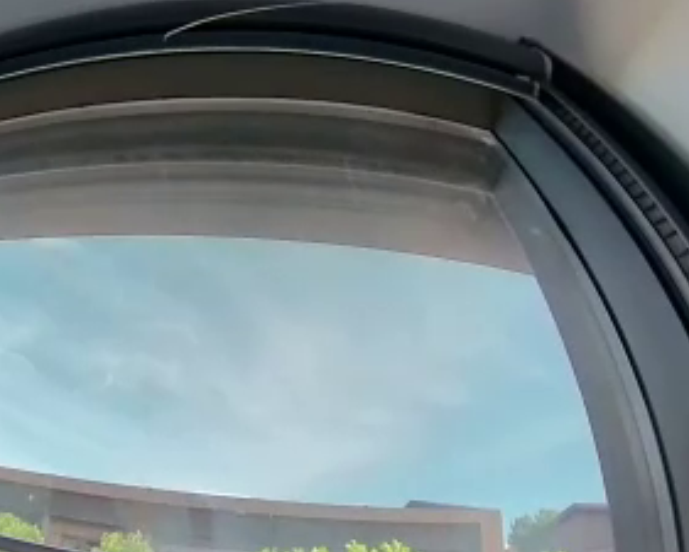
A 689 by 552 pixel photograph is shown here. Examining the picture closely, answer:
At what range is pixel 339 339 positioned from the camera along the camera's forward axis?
346mm

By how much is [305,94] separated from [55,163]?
309 mm

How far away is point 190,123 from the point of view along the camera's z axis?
0.42 m

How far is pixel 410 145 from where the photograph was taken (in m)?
0.49

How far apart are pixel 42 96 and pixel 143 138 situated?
5.22 inches

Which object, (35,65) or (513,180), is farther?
(513,180)

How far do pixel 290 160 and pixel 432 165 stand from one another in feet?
0.58

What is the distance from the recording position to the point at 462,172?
510 mm

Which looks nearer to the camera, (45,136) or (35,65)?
(35,65)

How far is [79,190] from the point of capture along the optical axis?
14.75 inches

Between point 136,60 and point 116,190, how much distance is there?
14.6 cm

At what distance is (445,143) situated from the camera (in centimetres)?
49.2

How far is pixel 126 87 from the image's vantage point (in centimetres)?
36.8

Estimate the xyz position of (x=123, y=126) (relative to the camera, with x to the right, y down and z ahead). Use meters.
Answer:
(-0.246, -0.197, 0.402)

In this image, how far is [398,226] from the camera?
449 mm

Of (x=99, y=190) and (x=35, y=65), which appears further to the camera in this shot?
(x=99, y=190)

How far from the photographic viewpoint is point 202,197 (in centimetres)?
40.8

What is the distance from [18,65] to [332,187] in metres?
0.36

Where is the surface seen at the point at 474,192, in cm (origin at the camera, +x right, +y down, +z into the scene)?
(16.5, -10.7, 50.8)

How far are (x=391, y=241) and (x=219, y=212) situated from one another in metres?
0.19

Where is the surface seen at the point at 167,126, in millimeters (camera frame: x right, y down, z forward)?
(-194, -189, 416)
